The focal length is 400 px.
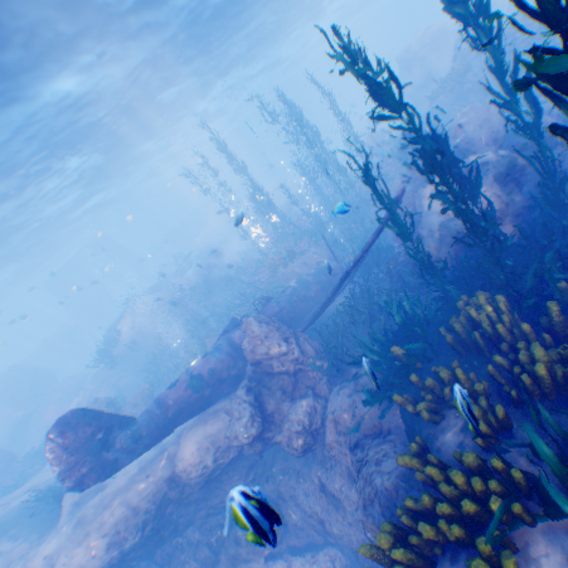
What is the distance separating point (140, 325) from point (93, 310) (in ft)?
87.5

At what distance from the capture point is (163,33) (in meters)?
20.7

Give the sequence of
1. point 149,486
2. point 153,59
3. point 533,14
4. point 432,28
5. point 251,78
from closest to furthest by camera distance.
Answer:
point 533,14 < point 149,486 < point 153,59 < point 432,28 < point 251,78

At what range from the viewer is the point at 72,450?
402 inches

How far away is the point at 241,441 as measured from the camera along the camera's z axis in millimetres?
9519

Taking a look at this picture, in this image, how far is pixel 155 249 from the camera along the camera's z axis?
53236 millimetres

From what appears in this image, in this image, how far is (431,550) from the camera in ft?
14.7

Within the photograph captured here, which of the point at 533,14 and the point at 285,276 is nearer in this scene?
the point at 533,14

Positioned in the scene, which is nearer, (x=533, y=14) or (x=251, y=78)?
(x=533, y=14)

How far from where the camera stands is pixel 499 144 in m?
13.7

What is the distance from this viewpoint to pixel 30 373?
36867 mm

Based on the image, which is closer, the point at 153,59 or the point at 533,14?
the point at 533,14

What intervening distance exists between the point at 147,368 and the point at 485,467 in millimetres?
21593

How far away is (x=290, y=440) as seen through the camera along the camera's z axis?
387 inches

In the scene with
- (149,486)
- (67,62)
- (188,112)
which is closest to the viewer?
(149,486)

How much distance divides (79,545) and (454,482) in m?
11.5

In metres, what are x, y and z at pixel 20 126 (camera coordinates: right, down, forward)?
(-11.29, -6.80, 19.26)

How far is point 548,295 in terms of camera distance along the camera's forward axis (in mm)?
6149

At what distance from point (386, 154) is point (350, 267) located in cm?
2344

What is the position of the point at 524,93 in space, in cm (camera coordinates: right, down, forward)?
(434, -341, 691)

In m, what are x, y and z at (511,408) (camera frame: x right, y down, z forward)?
(3.03, 1.66, 4.98)

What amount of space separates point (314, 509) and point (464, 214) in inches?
328

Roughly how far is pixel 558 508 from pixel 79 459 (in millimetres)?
10243
